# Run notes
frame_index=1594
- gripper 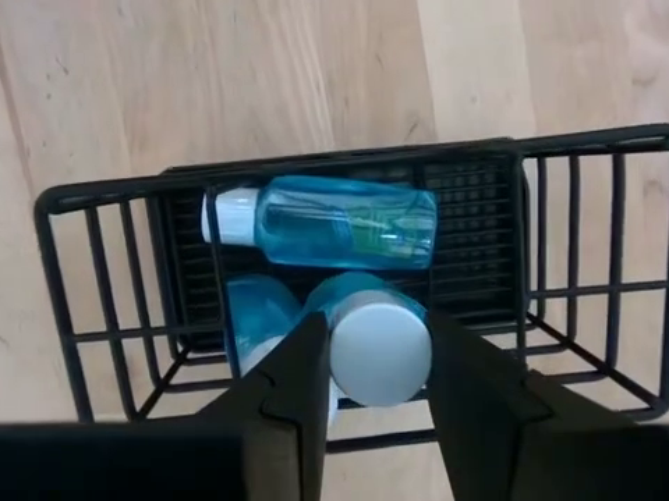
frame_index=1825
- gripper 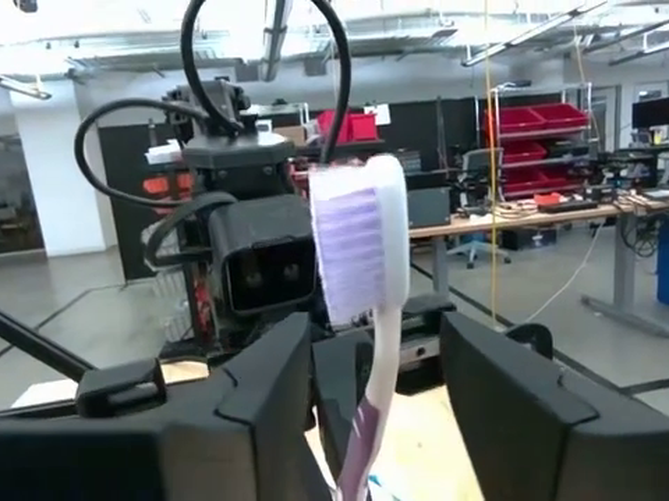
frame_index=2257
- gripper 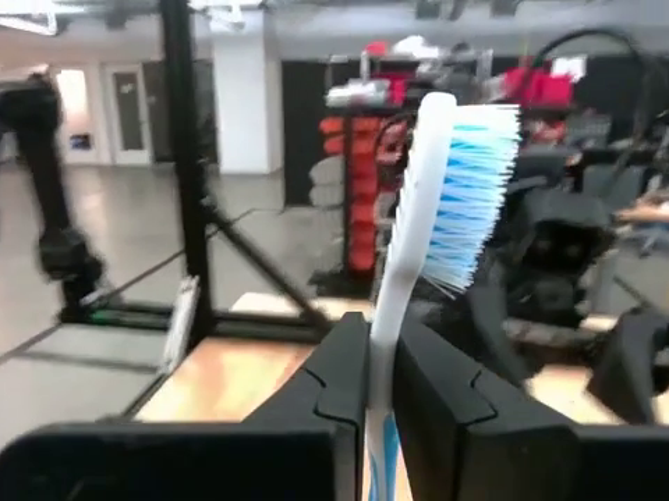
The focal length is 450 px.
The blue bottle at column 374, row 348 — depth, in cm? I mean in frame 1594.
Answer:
Somewhere near 9.2 cm.
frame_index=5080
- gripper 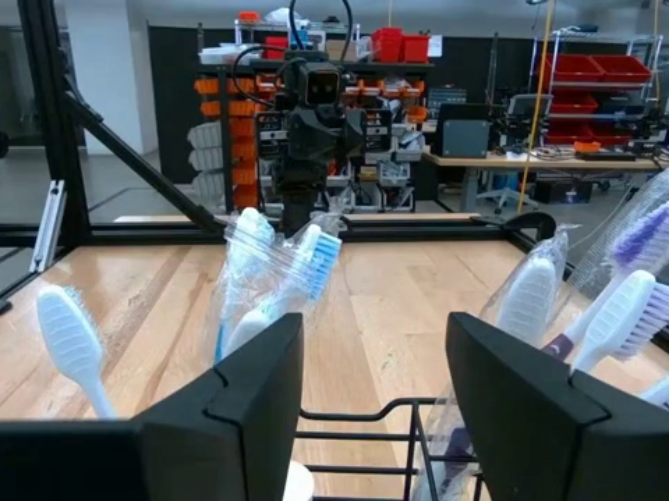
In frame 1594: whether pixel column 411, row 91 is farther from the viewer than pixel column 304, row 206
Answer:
Yep
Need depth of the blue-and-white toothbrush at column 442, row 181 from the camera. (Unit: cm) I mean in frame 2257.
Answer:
7.9 cm.
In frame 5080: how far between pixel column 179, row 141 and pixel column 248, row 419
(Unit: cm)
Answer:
Straight line: 499.9 cm.
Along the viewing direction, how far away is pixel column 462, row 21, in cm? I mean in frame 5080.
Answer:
Pixel column 462, row 21 sits about 506.8 cm away.
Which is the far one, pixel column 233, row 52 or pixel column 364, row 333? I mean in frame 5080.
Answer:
It's pixel column 233, row 52.
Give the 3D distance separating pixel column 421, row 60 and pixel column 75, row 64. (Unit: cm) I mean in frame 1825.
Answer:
Around 386.5 cm, point to point.
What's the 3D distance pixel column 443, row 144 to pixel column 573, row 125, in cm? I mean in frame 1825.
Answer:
134.2 cm or so.
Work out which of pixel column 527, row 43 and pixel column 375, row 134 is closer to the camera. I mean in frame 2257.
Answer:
That's pixel column 375, row 134.
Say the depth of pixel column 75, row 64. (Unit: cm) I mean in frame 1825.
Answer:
It's about 485.7 cm away.
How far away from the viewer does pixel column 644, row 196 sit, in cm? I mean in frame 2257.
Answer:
Its depth is about 221.9 cm.
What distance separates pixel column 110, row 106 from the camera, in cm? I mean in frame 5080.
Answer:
About 510.0 cm from the camera.
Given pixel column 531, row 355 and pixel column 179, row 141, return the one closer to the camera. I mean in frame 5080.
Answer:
Pixel column 531, row 355 is closest.
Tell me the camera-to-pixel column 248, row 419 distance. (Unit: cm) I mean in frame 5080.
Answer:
The depth is 6.0 cm.
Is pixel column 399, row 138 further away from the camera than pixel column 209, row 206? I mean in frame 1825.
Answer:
Yep
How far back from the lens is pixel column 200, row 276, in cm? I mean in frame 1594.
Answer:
About 19.1 cm.
